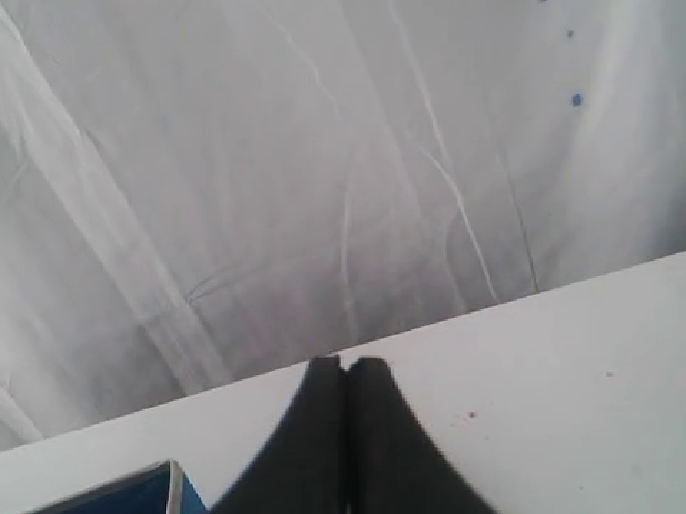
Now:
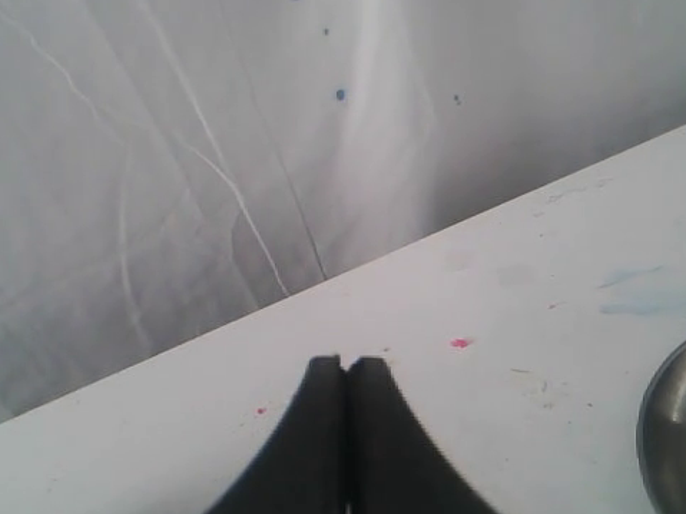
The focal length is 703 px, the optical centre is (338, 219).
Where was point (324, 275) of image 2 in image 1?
[536, 285]
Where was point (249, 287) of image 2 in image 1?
[458, 287]
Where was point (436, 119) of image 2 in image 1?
[682, 131]
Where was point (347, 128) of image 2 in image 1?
[580, 135]
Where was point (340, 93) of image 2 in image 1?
[576, 99]
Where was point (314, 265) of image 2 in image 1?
[527, 273]
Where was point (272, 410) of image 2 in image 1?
[483, 416]
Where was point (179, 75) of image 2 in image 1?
[416, 75]
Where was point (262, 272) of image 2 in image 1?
[473, 274]
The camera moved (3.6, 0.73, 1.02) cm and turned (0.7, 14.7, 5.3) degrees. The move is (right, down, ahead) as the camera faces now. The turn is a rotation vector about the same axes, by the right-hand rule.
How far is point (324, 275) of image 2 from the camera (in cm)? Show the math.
Match in image 1: (536, 285)
Lens distortion: small
Without the rotation = (536, 285) rotated by (-0.7, -14.7, -5.3) degrees = (356, 281)
Parallax in x = 356 - 324 = 32 px
Pixels from centre = 356 - 338 = 18 px
Depth = (focal length · move right - pixels from centre · move ahead) / parallax = (703 · 3.6 - 18 · 1.02) / 32 = (2530.8 - 18.36) / 32 = 2512.44 / 32 = 78.5 cm
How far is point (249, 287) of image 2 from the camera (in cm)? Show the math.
Match in image 1: (458, 287)
Lens distortion: small
Without the rotation = (458, 287) rotated by (-0.7, -14.7, -5.3) degrees = (283, 292)
Parallax in x = 283 - 249 = 34 px
Pixels from centre = 283 - 338 = -55 px
Depth = (focal length · move right - pixels from centre · move ahead) / parallax = (703 · 3.6 - (-55) · 1.02) / 34 = (2530.8 - (-56.1)) / 34 = 2586.9 / 34 = 76.1 cm
